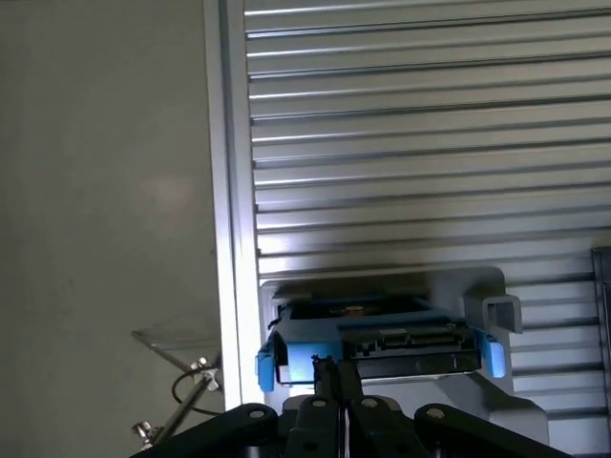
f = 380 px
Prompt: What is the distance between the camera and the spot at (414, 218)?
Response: ~33.5 cm.

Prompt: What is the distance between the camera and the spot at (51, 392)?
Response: ~118.5 cm.

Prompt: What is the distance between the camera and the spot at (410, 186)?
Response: ~33.6 cm.

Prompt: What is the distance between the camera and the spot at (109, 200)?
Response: ~120.1 cm.

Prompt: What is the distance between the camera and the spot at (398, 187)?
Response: ~33.7 cm.

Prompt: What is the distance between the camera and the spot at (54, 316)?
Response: ~119.2 cm.

